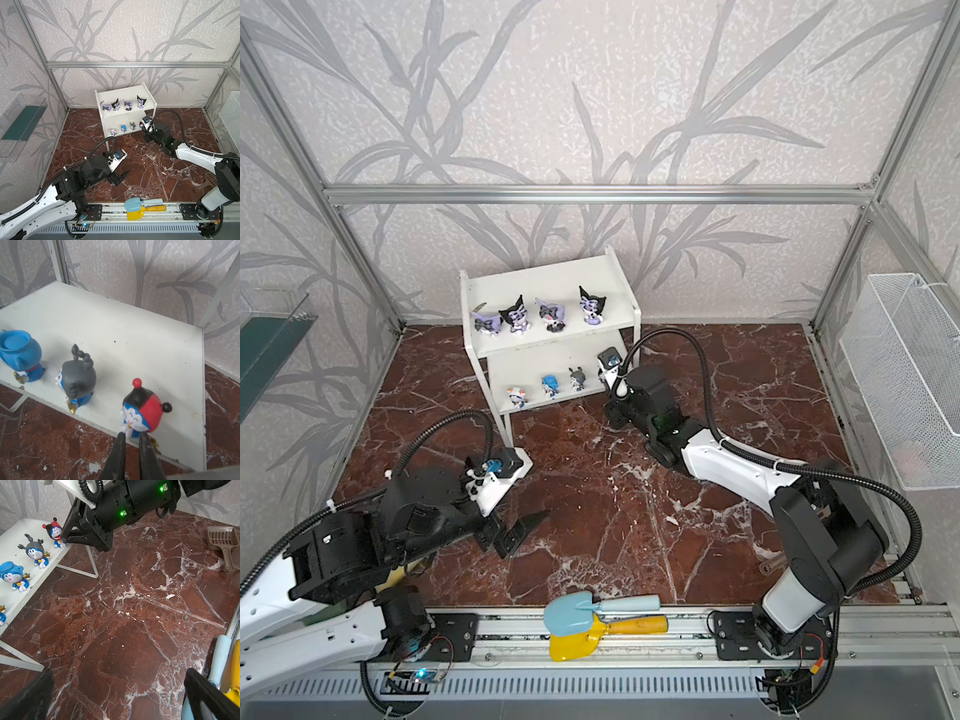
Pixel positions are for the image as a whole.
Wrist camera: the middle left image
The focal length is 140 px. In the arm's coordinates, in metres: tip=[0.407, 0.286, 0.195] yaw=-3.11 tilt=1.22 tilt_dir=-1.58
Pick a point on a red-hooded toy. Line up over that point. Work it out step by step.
Red-hooded toy: at (146, 412)
Going straight down, the gripper lands at: (129, 438)
Gap right in the picture: about 0.009 m
Gap up in the picture: about 0.009 m
Picture right, in the arm's axes = (cos(yaw), sin(yaw)) = (cos(-3.11), sin(-3.11)) = (-1.000, -0.032)
Picture up, in the arm's axes = (-sin(yaw), cos(yaw)) = (0.032, -1.000)
Move = gap right * picture right + gap up * picture up = 0.009 * (-1.000, -0.032) + 0.009 * (0.032, -1.000) = (-0.009, -0.009) m
Goal = tip + move = (0.407, 0.286) + (-0.009, -0.009) = (0.398, 0.277) m
Length of the move = sqrt((-0.009)^2 + (-0.009)^2) = 0.013 m
Lined up already (within 0.02 m)? 0.013 < 0.02, so yes
